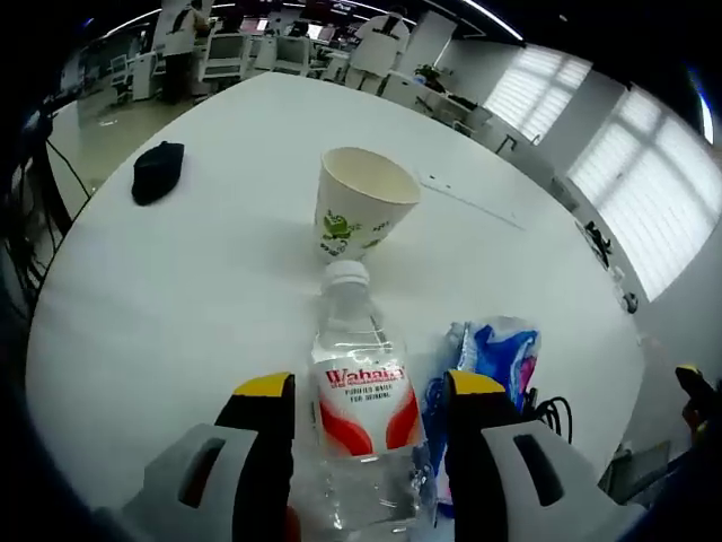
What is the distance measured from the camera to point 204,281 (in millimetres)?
148

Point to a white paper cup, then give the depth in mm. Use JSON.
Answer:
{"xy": [361, 202], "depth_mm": 142}

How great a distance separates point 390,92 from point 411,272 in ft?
9.932

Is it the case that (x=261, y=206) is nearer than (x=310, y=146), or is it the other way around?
(x=261, y=206)

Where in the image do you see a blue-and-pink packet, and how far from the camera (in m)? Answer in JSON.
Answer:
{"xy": [498, 356], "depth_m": 0.149}

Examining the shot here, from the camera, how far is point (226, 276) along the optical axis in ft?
0.518

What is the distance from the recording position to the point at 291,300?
0.553ft

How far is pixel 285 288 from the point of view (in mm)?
172

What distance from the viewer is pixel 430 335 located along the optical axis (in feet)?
0.638

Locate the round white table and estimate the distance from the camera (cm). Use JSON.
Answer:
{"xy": [169, 316], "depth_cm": 12.2}

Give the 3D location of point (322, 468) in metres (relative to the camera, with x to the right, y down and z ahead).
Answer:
(-0.029, 0.122, 0.107)

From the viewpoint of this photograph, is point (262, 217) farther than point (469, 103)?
No

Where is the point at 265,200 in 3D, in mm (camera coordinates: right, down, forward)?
(-103, -69, 216)

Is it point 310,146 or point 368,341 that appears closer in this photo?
point 368,341

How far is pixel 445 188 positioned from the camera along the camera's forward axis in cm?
38.3

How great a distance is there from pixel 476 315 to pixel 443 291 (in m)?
0.045

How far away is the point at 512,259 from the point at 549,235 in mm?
347

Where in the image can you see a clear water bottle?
(360, 395)

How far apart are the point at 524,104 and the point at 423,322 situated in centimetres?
429.5

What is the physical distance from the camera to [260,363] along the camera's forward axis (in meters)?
0.134

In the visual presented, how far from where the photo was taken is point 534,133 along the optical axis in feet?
7.875
